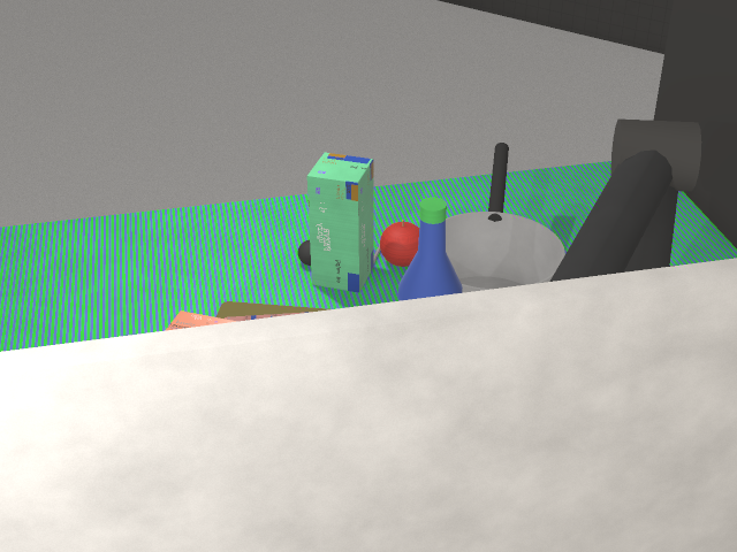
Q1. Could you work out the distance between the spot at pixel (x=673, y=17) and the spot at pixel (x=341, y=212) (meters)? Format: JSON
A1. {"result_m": 0.71}

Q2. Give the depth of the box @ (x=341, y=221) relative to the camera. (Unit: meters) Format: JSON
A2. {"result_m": 1.46}

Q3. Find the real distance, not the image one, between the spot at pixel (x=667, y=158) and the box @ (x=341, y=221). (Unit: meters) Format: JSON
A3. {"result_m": 0.47}

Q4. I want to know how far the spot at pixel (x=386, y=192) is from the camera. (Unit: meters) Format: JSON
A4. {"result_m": 1.77}

